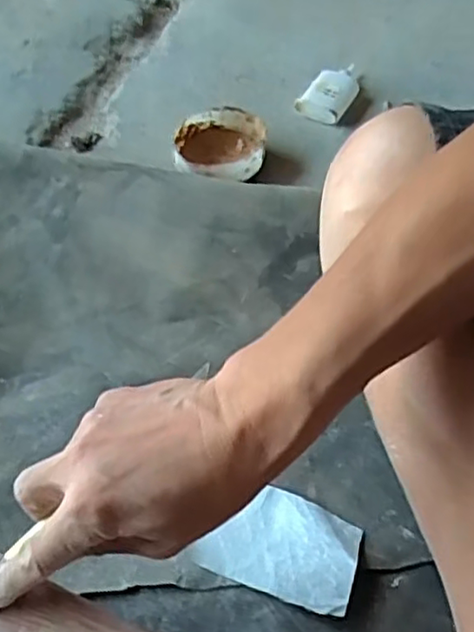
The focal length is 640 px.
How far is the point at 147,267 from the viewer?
566 millimetres

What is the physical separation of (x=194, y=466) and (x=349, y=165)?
22.9 cm

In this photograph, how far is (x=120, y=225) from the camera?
588 mm

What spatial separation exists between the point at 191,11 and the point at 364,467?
0.692 meters

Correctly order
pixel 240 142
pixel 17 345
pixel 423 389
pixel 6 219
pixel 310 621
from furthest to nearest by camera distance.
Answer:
pixel 240 142
pixel 6 219
pixel 17 345
pixel 310 621
pixel 423 389

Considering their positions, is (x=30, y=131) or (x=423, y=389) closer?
(x=423, y=389)

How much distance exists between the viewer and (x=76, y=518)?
0.961ft

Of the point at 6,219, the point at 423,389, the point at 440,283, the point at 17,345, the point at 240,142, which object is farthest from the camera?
the point at 240,142

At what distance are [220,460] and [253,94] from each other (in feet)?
1.877

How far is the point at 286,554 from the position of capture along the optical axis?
1.442 feet

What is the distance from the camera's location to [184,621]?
0.418 m

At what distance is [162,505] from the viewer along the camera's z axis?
294 mm

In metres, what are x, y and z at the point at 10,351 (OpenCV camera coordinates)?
(-0.186, 0.029, 0.530)

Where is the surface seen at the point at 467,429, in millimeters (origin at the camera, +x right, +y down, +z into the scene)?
(130, 64, 363)

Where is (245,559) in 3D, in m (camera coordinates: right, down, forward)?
(0.006, 0.166, 0.438)

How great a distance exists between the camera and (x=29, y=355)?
0.529 metres

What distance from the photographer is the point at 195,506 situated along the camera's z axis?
301 millimetres

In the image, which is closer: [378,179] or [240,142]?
[378,179]

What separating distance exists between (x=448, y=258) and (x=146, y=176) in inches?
14.93

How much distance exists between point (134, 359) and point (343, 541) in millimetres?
213

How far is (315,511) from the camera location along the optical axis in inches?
17.99

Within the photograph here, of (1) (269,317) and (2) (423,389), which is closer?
(2) (423,389)

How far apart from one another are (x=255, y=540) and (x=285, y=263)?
0.781ft
